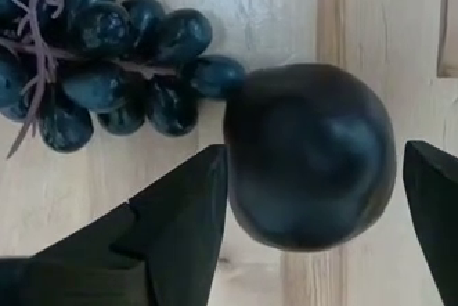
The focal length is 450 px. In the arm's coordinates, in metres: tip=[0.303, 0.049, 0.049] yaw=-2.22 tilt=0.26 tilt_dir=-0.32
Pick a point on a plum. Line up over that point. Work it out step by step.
Plum: pixel (312, 157)
Where the gripper would land: (325, 156)
Offset right in the image: about -0.004 m
Offset up in the image: about 0.000 m
Image right, in the arm's axes = (cos(yaw), sin(yaw)) = (cos(-2.22), sin(-2.22)) = (-0.605, -0.797)
Image up, in the arm's axes = (-sin(yaw), cos(yaw)) = (0.797, -0.605)
Move = offset right * image right + offset up * image up = -0.004 * (-0.605, -0.797) + 0.000 * (0.797, -0.605) = (0.002, 0.003) m
Target = tip + move = (0.303, 0.049) + (0.002, 0.003) = (0.305, 0.052) m
Distance to move = sqrt(0.002^2 + 0.003^2) = 0.004 m
Lined up before moving (within 0.02 m)? 0.004 < 0.02, so yes
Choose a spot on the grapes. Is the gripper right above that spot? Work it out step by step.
Grapes: pixel (6, 56)
Where the gripper would land: (325, 156)
Offset right in the image: about -0.094 m
Offset up in the image: about 0.026 m
Image right, in the arm's axes = (cos(yaw), sin(yaw)) = (cos(-2.22), sin(-2.22)) = (-0.605, -0.797)
Image up, in the arm's axes = (-sin(yaw), cos(yaw)) = (0.797, -0.605)
Move = offset right * image right + offset up * image up = -0.094 * (-0.605, -0.797) + 0.026 * (0.797, -0.605) = (0.078, 0.059) m
Target = tip + move = (0.303, 0.049) + (0.078, 0.059) = (0.381, 0.108) m
Distance to move = sqrt(0.078^2 + 0.059^2) = 0.098 m
Lined up (within 0.02 m)? 0.098 >= 0.02, so no
